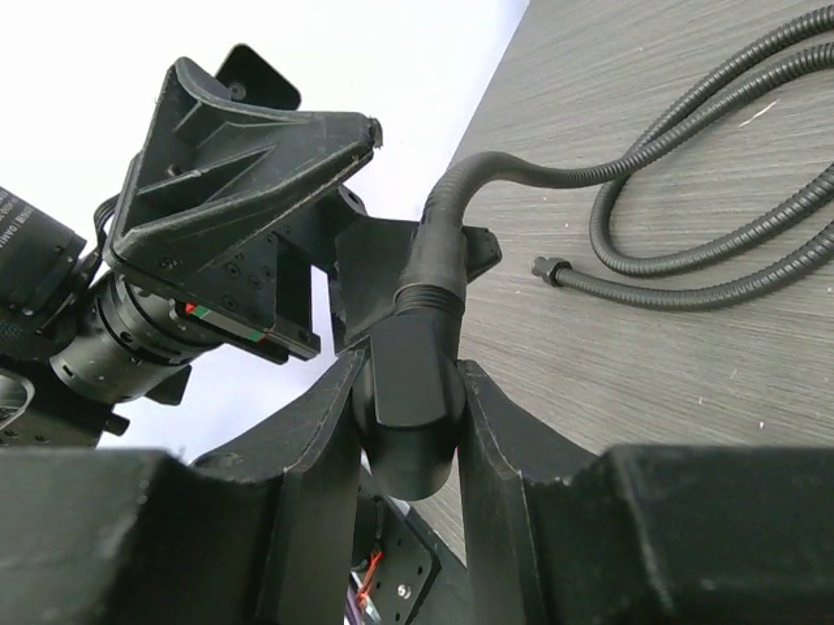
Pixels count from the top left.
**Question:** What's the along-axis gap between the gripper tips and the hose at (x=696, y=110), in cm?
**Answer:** 27.7

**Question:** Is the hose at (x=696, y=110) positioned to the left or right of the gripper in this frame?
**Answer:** right

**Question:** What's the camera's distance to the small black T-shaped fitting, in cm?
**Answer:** 10.5

